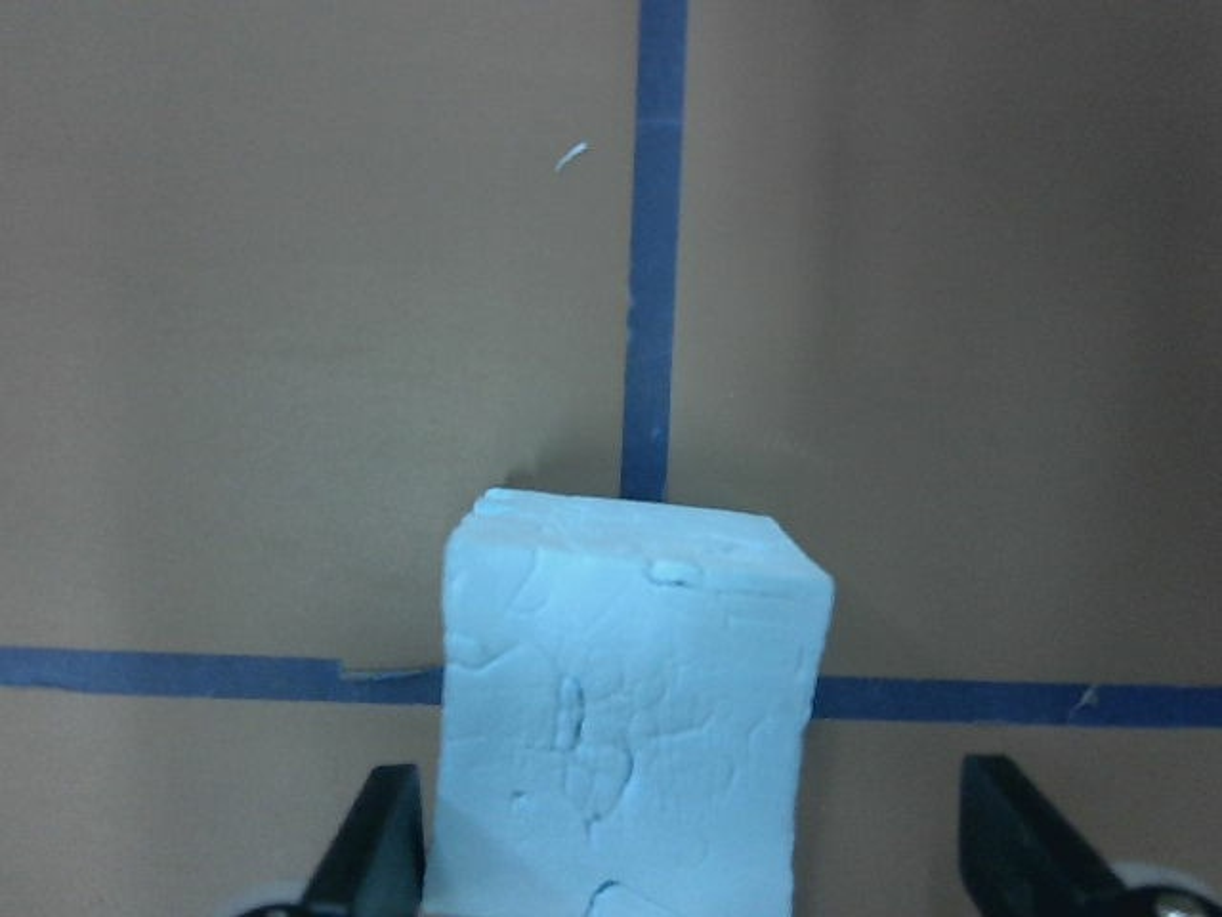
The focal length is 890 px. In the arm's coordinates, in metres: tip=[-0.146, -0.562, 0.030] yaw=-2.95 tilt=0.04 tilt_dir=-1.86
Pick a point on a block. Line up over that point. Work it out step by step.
Block: at (634, 644)
Spot straight below the gripper: (684, 779)
Gap right in the picture ≈ -0.009 m
Gap up in the picture ≈ 0.032 m
Picture right, in the arm's axes = (cos(yaw), sin(yaw)) = (cos(-2.95), sin(-2.95)) = (-0.982, -0.190)
Picture up, in the arm's axes = (-sin(yaw), cos(yaw)) = (0.190, -0.982)
Move = gap right * picture right + gap up * picture up = -0.009 * (-0.982, -0.190) + 0.032 * (0.190, -0.982) = (0.015, -0.030) m
New position = tip + move = (-0.146, -0.562) + (0.015, -0.030) = (-0.131, -0.592) m
Length of the move = sqrt(0.015^2 + (-0.030)^2) = 0.034 m
Lined up already (within 0.02 m)? 0.034 >= 0.02, so no
